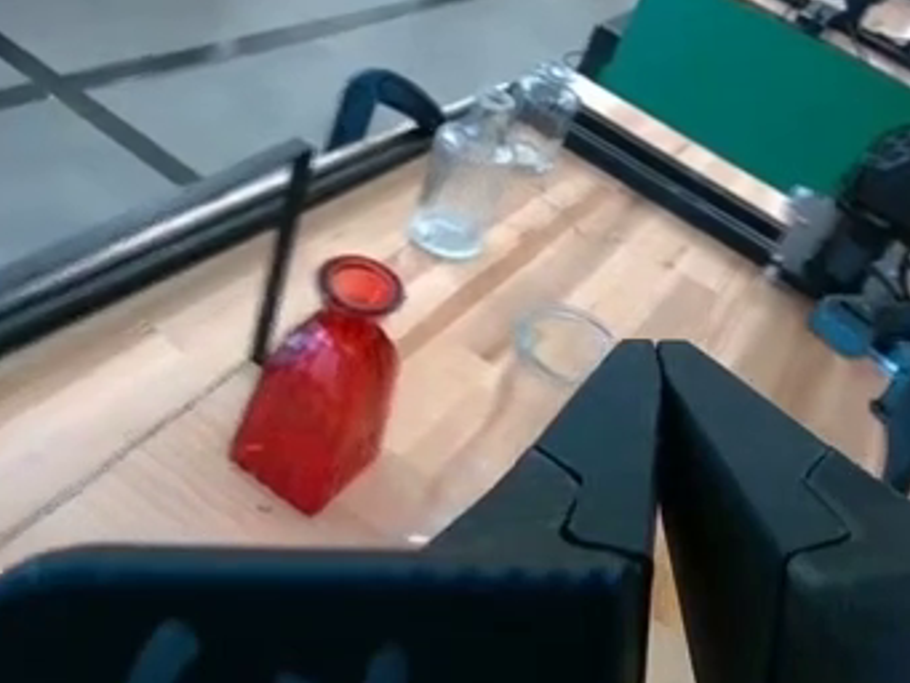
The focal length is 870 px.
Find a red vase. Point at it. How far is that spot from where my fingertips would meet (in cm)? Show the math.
Where the fingertips would meet: at (664, 380), depth ≈ 11.0 cm
Red vase: at (308, 436), depth ≈ 37.7 cm
Ahead = object depth - fingertip depth = 37.7 - 11.0 = 26.7 cm
Right of the fingertips ≈ -13.1 cm
Down from the fingertips ≈ 7.2 cm
Distance = √(ahead² + right² + down²) = √(26.7² + (-13.1)² + 7.2²) = 30.6 cm
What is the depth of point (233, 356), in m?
0.505
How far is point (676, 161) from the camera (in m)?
0.918
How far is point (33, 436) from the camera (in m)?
0.417
